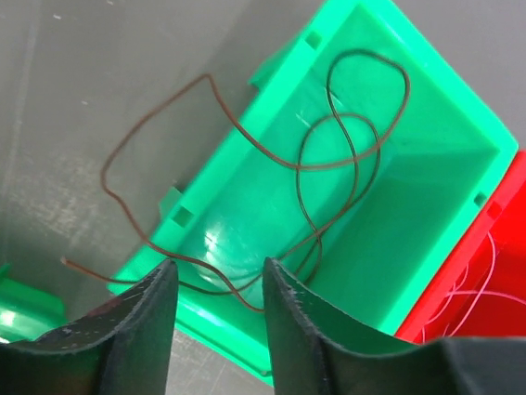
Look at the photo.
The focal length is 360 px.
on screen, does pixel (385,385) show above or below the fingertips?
below
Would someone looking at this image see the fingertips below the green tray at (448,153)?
yes
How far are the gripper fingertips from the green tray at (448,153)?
about 145 mm
